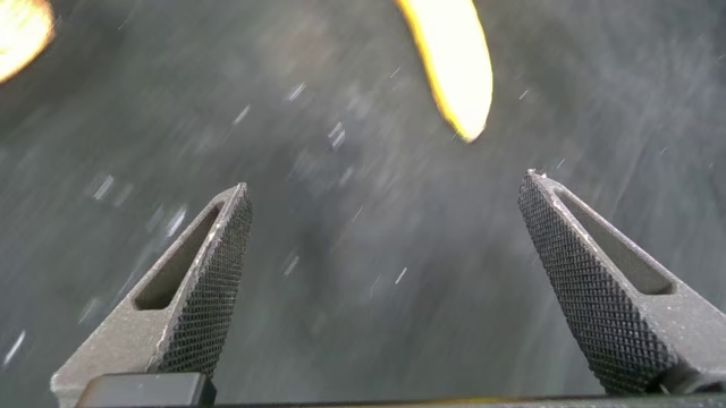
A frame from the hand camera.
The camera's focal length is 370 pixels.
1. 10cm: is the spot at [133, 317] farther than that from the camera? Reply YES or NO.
NO.
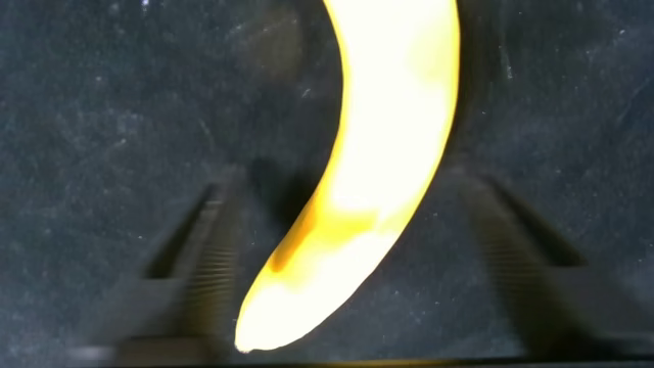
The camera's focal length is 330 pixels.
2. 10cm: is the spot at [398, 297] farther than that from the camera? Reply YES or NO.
YES.
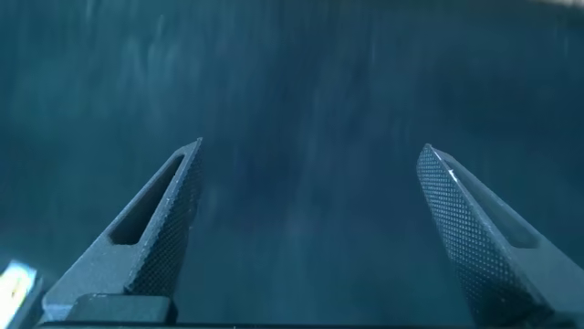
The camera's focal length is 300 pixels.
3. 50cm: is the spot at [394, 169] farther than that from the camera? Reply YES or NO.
NO.
